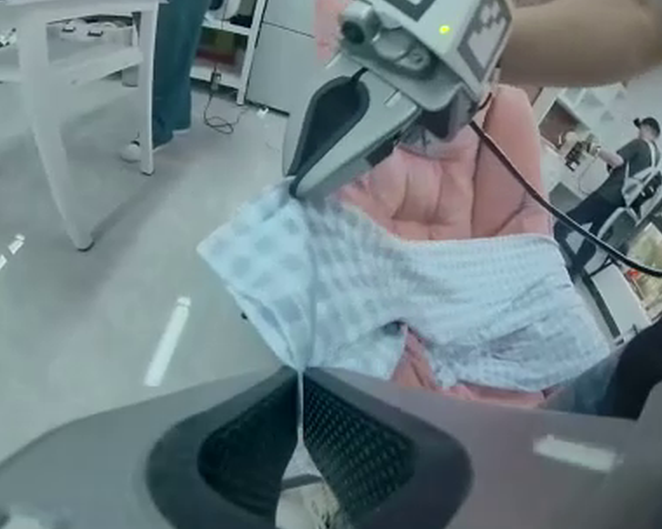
how far is pixel (101,187) from pixel (171,293) in real life About 0.652 m
how far is pixel (110,380) from pixel (87,51) in real life About 1.003 m
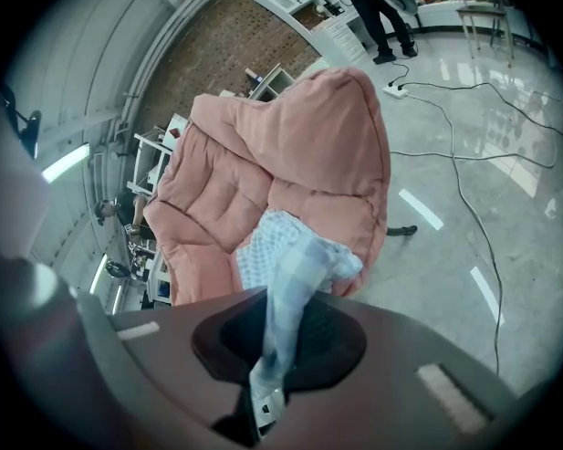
how far is pixel (184,191) from pixel (199,213) in real life About 0.113 m
how far is pixel (173,146) from pixel (229,176) in real life About 2.001 m
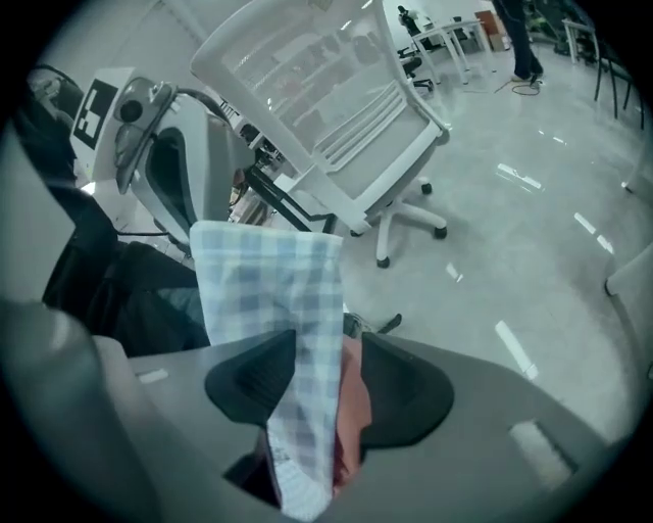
how far is pixel (358,134) from pixel (454,186) in real life About 0.693 m
how far is pixel (267,119) from pixel (252,217) in real life About 2.350 m
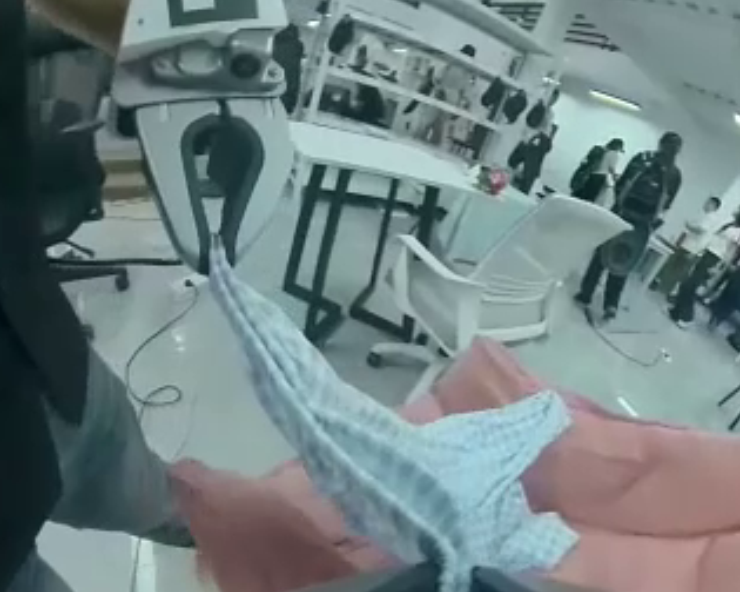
how far is pixel (701,412) from pixel (365,278) in real life About 2.498 m
how far is pixel (597,330) from pixel (362,203) in real life About 2.196 m
